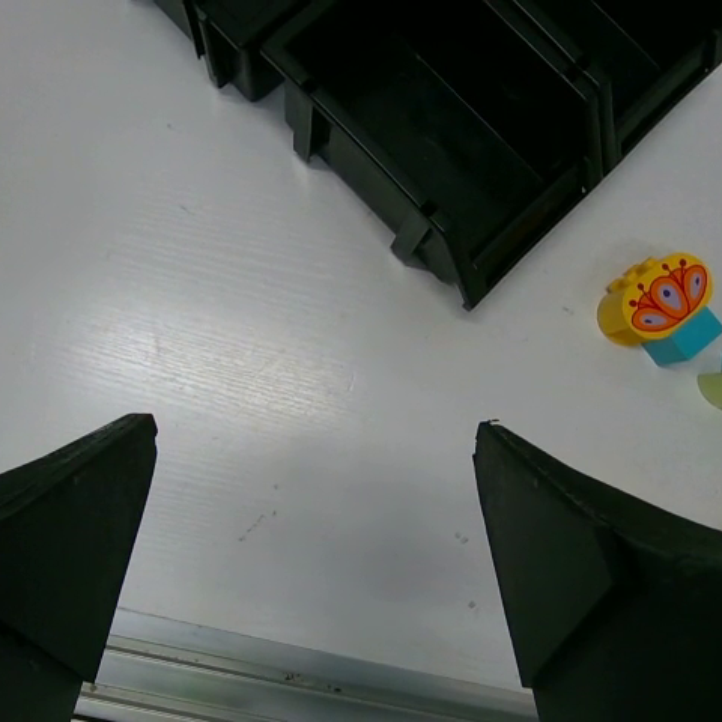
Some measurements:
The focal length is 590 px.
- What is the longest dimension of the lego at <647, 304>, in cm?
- 6.9 centimetres.
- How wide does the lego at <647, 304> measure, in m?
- 0.047 metres.
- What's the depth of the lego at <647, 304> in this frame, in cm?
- 35.4 centimetres.
